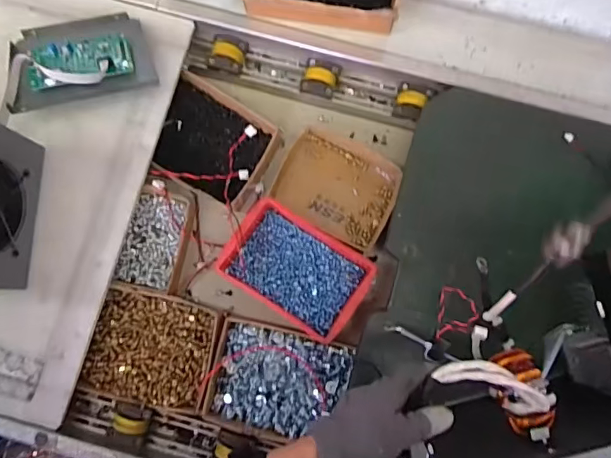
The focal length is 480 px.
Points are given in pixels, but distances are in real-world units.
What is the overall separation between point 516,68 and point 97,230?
65.6 cm

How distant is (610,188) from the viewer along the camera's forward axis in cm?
66.8

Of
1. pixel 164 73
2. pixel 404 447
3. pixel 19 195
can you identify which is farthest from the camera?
pixel 164 73

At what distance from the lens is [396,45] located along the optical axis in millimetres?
716

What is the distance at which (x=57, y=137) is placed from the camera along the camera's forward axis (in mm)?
697

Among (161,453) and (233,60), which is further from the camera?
(233,60)

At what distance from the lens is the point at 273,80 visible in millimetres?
773

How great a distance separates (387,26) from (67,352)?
63.9 cm

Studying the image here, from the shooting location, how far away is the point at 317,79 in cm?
74.5

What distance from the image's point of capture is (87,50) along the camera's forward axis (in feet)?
2.270

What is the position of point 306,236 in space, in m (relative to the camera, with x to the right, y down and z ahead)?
(0.001, 0.011, 0.748)

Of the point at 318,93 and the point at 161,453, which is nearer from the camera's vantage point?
the point at 161,453

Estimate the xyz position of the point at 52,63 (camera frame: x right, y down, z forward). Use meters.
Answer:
(-0.359, -0.234, 0.687)

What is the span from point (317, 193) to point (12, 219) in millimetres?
424

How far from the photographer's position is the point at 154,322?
2.312 ft

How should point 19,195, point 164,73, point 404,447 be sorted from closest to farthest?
point 404,447 < point 19,195 < point 164,73

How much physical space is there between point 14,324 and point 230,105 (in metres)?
0.444

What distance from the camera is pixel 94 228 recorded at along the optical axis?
26.98 inches

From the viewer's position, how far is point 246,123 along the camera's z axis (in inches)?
29.99

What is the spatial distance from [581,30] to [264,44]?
48.5 centimetres

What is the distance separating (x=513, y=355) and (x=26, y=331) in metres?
0.623

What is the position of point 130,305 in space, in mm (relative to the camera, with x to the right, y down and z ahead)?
(-257, 113, 713)

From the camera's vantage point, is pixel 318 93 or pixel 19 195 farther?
pixel 318 93
